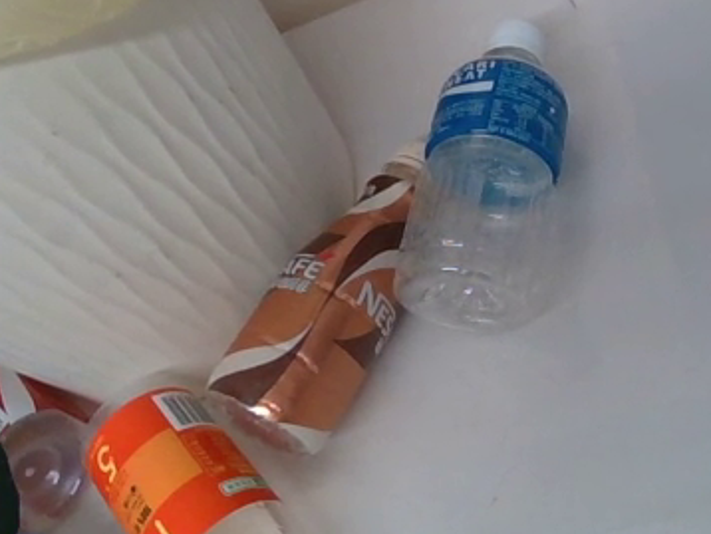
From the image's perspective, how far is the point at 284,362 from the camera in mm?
333

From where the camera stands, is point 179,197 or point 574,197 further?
point 574,197

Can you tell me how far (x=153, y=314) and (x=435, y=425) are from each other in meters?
0.134

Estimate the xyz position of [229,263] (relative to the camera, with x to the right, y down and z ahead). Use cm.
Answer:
(-5.6, -0.2, 35.4)

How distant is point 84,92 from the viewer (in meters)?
0.264

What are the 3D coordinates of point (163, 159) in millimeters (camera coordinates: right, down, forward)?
(-74, -42, 303)

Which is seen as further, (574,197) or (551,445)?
(574,197)

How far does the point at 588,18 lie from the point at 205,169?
0.244 m

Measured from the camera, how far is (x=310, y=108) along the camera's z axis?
0.405 meters

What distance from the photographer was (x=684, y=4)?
40.6 centimetres

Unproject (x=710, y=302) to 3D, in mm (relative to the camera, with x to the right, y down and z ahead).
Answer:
(149, 15, 324)

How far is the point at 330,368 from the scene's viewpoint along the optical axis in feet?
1.112

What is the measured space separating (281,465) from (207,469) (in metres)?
0.052

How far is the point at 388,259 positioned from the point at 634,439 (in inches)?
5.15

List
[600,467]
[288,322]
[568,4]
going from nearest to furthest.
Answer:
1. [600,467]
2. [288,322]
3. [568,4]

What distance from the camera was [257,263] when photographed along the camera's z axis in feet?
1.204

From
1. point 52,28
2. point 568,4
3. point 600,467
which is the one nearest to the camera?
point 52,28

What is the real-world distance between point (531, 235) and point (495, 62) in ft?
0.272

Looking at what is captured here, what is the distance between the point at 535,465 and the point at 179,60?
215 millimetres

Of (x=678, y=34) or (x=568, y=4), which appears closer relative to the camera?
(x=678, y=34)

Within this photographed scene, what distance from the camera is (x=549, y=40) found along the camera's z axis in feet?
1.426

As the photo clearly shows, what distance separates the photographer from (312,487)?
0.365 metres

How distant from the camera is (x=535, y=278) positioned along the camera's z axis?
0.363 meters
